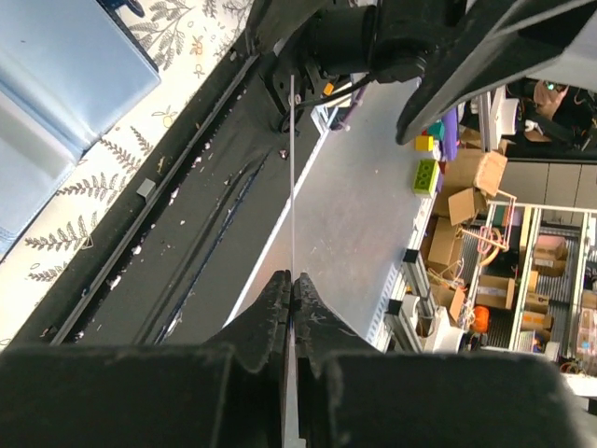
Between point (406, 266) and point (534, 107), the greater distance from the camera belongs to point (534, 107).
Judging by eye, point (381, 199) is 25.3 in from the camera.
Checking point (123, 317) against point (60, 59), the one with less depth is point (60, 59).
The distance from the camera to point (253, 338) is 3.3 in.
The range from the camera to point (15, 265) is 8.5 in.
The real-world distance between point (381, 199) and point (406, 266) is approximately 7.8 in.
